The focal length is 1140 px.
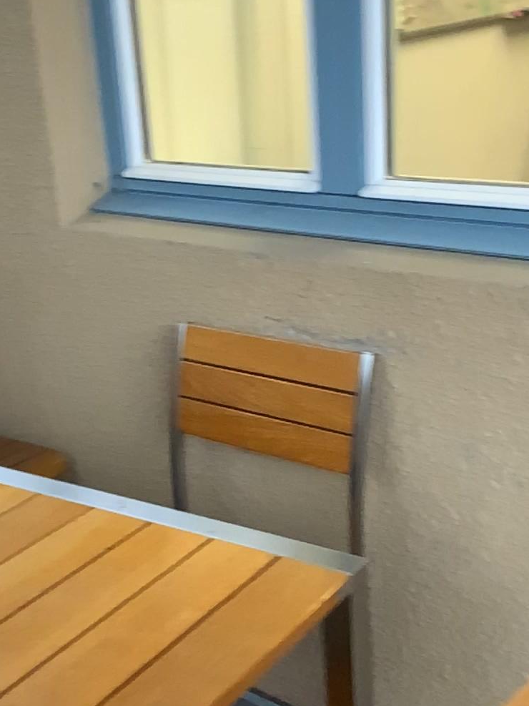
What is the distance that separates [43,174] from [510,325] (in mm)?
1103

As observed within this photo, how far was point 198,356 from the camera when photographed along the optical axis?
2.17m

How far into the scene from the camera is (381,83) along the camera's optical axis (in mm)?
2064

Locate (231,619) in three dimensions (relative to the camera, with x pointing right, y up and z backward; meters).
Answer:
(-0.04, -0.33, -1.39)

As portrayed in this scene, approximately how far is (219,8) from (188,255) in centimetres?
92

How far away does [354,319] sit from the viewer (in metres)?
2.02

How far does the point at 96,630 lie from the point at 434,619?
90cm

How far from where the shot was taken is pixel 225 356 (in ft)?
6.98

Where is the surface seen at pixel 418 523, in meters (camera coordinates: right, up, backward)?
(0.27, -0.30, -2.05)

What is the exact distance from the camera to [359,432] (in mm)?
2068

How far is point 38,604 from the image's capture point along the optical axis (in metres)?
1.45

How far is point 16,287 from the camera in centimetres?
261

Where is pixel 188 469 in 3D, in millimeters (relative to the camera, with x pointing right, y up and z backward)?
(-158, -241, -2347)

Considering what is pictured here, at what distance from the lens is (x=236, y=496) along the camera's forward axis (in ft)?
7.56

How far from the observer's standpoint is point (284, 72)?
3158 mm
